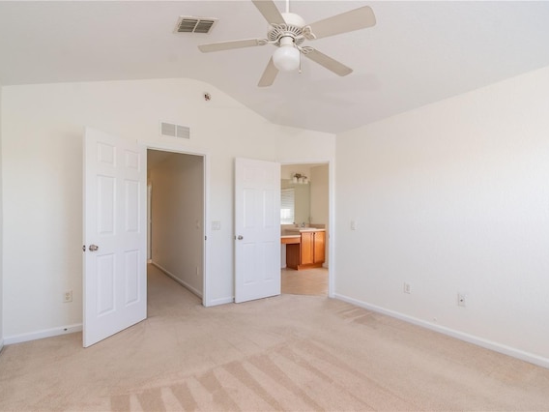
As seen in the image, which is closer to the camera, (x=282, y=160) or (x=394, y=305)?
(x=394, y=305)

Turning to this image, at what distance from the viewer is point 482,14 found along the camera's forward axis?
1.89 m

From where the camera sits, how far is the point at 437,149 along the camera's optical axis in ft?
9.82

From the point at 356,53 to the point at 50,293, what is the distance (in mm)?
3572

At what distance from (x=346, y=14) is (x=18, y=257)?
3298 millimetres

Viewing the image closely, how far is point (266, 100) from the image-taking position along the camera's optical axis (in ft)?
12.0

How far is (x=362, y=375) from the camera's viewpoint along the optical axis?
7.07 feet

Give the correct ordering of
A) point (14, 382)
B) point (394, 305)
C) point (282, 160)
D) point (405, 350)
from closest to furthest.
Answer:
point (14, 382) → point (405, 350) → point (394, 305) → point (282, 160)

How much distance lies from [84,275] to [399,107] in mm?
3552

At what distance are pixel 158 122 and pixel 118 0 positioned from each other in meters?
1.58

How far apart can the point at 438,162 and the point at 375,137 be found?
87 centimetres

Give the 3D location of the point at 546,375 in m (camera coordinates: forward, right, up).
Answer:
(2.19, 2.03, -1.26)

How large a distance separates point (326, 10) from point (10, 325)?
3.75 metres

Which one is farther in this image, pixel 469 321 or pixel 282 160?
pixel 282 160

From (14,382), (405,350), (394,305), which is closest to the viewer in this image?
(14,382)

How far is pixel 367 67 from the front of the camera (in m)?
2.63

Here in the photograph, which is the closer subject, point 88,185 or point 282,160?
point 88,185

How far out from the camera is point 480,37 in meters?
2.09

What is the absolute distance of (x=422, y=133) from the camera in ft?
10.2

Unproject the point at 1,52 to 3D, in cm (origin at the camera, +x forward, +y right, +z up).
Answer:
(223, -208, 117)

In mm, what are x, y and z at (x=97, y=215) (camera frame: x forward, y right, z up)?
(2717, -1644, -85)

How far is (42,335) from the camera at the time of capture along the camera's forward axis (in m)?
2.78

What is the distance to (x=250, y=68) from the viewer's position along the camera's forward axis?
3.03 meters
